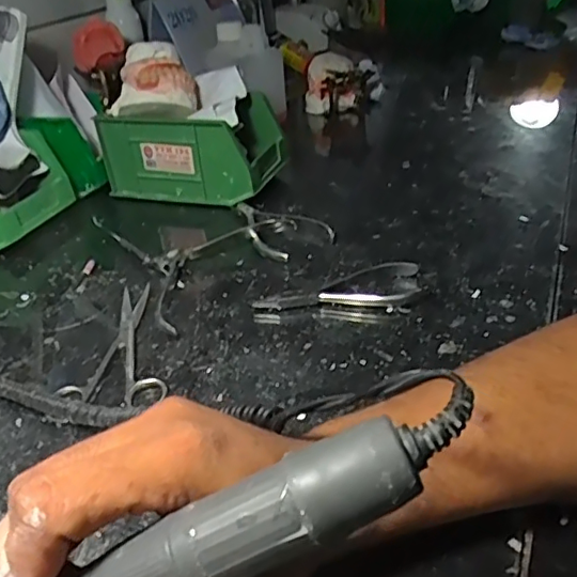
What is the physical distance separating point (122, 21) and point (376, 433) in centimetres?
82.7

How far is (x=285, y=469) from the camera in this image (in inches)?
7.05

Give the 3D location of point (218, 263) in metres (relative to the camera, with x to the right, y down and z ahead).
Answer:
(-0.059, -0.021, 0.507)

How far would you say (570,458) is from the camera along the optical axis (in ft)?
0.840

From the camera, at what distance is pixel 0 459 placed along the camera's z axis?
33.8cm

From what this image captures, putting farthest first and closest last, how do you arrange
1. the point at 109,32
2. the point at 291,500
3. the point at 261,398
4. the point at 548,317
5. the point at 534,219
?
1. the point at 109,32
2. the point at 534,219
3. the point at 548,317
4. the point at 261,398
5. the point at 291,500

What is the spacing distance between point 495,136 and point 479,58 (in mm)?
684

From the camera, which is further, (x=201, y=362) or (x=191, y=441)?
(x=201, y=362)

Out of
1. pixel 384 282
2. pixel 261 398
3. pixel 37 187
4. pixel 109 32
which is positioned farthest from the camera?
pixel 109 32

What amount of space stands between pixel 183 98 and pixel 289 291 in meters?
0.254

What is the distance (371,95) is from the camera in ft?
2.893

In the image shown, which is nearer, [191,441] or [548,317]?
[191,441]

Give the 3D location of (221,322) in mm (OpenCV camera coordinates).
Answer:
(-48, 24, 435)

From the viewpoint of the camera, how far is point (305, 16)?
1.213 metres

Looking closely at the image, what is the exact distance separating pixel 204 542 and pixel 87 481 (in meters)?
0.039

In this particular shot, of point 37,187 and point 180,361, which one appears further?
point 37,187

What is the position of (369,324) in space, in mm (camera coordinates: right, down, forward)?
(56, 25, 419)

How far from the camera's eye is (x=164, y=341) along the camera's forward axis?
42.0cm

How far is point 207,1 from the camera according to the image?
987 mm

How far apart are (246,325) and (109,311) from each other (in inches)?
4.27

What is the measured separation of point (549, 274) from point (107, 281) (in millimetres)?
347

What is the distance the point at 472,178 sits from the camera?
0.611m

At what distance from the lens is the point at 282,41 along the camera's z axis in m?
1.102
